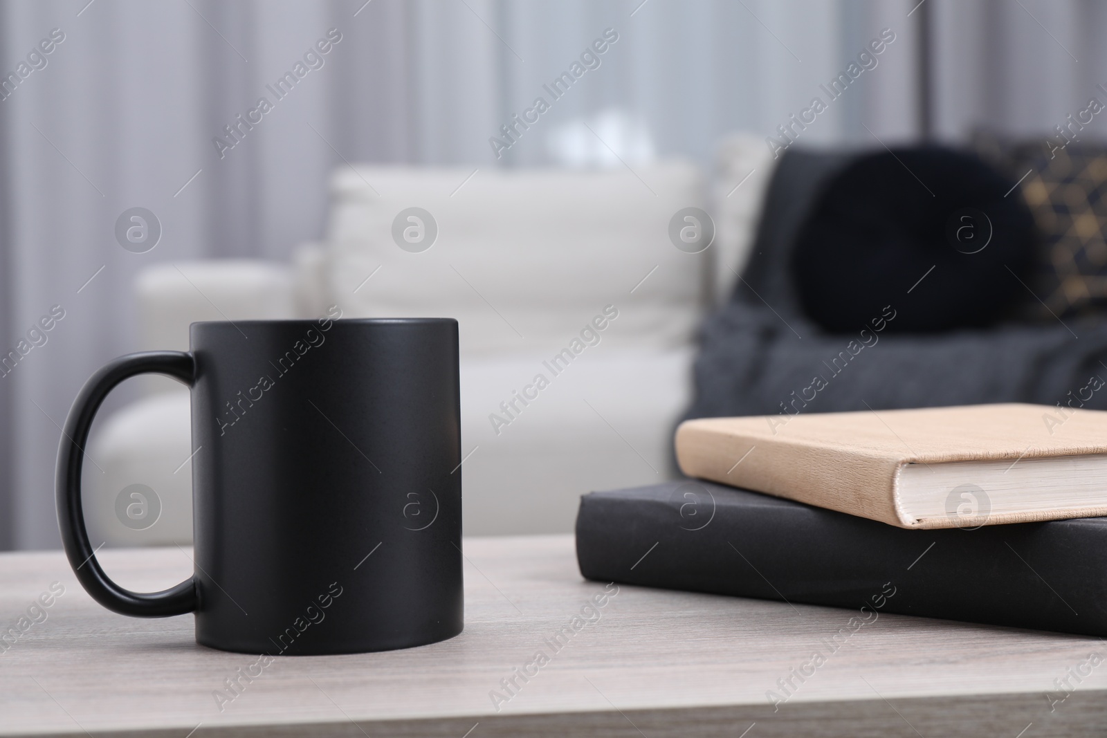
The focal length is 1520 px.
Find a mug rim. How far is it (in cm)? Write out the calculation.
Location: (332, 320)
Edges: (188, 324), (456, 320)
Size in the image = √((456 - 188)² + (324 - 320)²) = 268 px
Real size ≈ 8.1 cm
Distance from the camera = focal length · real size / size in the image = 1520 · 8.1 / 268 = 45.9 cm
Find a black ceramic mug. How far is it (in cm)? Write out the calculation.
Location: (302, 483)
Edges: (60, 517), (459, 464)
Size in the image = √((459 - 60)² + (517 - 464)²) = 403 px
Real size ≈ 12.2 cm
Distance from the camera = focal length · real size / size in the image = 1520 · 12.2 / 403 = 46.0 cm
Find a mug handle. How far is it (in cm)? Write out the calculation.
Location: (72, 488)
Edges: (112, 362), (116, 612)
Size in the image = √((116 - 112)² + (612 - 362)²) = 250 px
Real size ≈ 7.6 cm
Distance from the camera = focal length · real size / size in the image = 1520 · 7.6 / 250 = 46.2 cm
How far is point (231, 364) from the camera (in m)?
0.460
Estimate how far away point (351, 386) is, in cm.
45.8
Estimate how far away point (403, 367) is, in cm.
46.2
